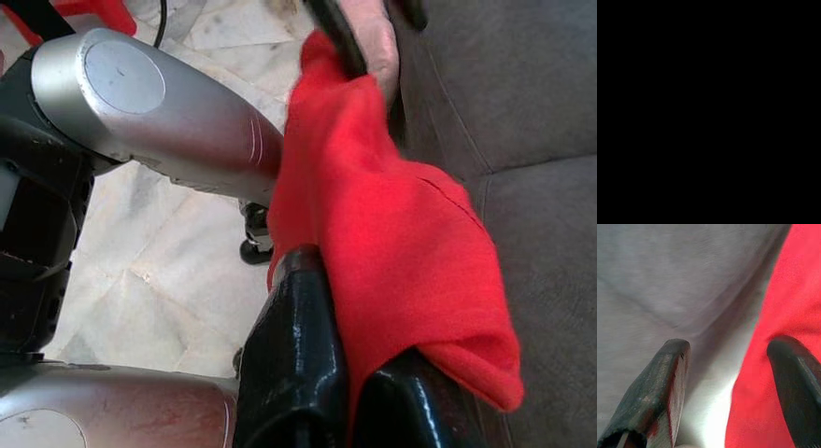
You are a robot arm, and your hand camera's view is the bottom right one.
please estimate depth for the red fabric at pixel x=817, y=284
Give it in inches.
3 inches
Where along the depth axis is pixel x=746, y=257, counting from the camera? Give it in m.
0.35 meters
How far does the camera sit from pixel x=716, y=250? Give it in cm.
33 centimeters
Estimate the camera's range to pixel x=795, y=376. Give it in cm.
7 centimeters
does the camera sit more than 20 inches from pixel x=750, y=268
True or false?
false
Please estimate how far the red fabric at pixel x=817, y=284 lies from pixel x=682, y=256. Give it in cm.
29 centimeters
